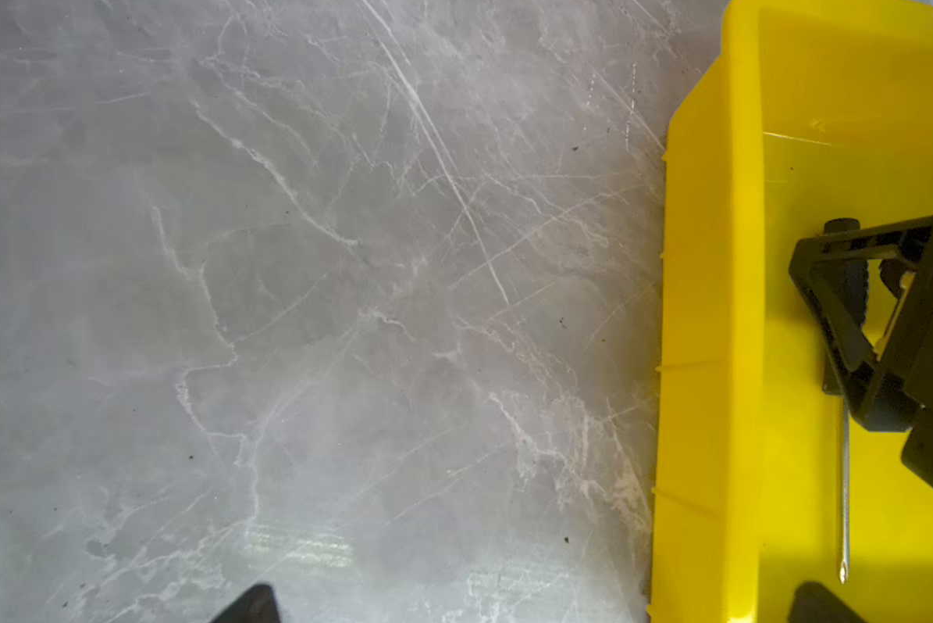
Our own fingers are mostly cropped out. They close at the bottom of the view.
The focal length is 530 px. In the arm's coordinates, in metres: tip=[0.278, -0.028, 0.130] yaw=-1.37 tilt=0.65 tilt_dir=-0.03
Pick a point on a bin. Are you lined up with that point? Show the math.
Bin: at (871, 106)
Spot straight below the gripper: (486, 505)
Gap right in the image ≈ 0.155 m
Gap up in the image ≈ 0.150 m
Image right, in the arm's axes = (cos(yaw), sin(yaw)) = (cos(-1.37), sin(-1.37)) = (0.199, -0.980)
Image up, in the arm's axes = (-sin(yaw), cos(yaw)) = (0.980, 0.199)
Move = gap right * image right + gap up * image up = 0.155 * (0.199, -0.980) + 0.150 * (0.980, 0.199) = (0.178, -0.122) m
Goal = tip + move = (0.278, -0.028) + (0.178, -0.122) = (0.456, -0.150) m
Distance to move = sqrt(0.178^2 + (-0.122)^2) = 0.216 m
Lined up (within 0.02 m)? 0.216 >= 0.02, so no
